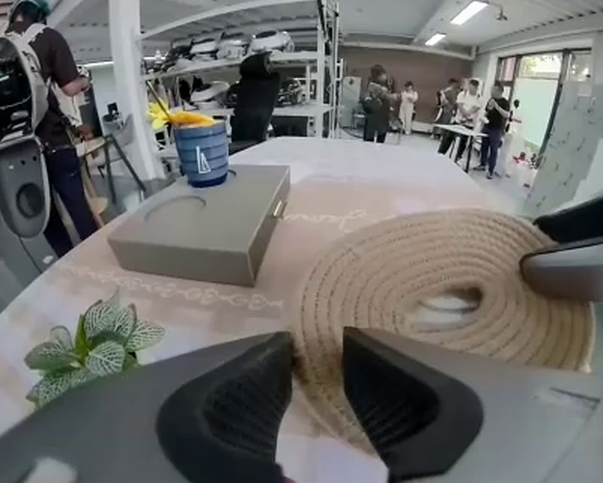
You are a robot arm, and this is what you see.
What is the depth value of the blue cup seen at column 202, row 148? Use metres.
0.28 metres.

What is the depth value of point column 202, row 75? Use metres.
2.19 metres.

What is the depth value of point column 202, row 107? Use metres.
1.85 metres.

What is the depth value of point column 427, row 97? Use metres.
4.71 metres.

What is the depth value of point column 263, row 98? Use metres.
1.24 metres.

